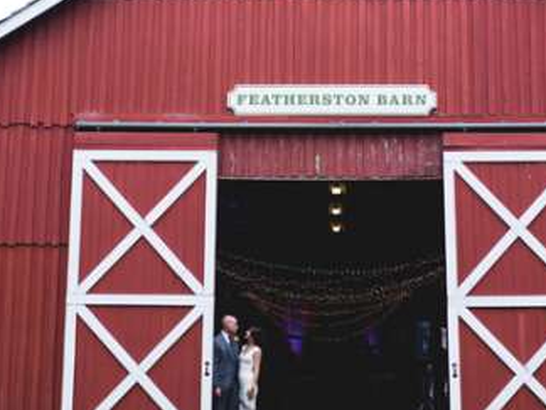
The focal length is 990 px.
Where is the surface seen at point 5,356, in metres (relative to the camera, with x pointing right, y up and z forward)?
(-3.22, -1.82, 12.39)

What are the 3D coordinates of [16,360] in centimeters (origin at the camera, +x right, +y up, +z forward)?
(-310, -186, 1238)

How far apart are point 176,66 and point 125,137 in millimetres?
1111

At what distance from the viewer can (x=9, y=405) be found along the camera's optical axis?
1230 centimetres

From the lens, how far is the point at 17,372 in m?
12.3

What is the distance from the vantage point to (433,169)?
1237 cm

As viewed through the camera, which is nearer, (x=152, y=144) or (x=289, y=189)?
(x=152, y=144)

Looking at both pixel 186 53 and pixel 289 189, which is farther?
pixel 289 189

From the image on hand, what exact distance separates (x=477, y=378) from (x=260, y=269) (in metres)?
9.62

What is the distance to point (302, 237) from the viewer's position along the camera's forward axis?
2084 cm

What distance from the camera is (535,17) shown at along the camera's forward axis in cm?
1240

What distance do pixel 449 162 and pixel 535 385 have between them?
112 inches

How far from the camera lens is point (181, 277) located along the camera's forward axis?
12311 mm

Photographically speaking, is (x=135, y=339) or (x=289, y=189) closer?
(x=135, y=339)

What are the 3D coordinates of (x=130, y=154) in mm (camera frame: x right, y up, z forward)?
(-1768, 635, 12484)

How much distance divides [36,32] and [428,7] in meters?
5.05

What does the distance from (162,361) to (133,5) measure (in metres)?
4.51

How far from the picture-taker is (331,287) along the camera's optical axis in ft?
65.9

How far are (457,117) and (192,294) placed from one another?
13.0 ft

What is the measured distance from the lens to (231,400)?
1267cm

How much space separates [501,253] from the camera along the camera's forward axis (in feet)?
39.6
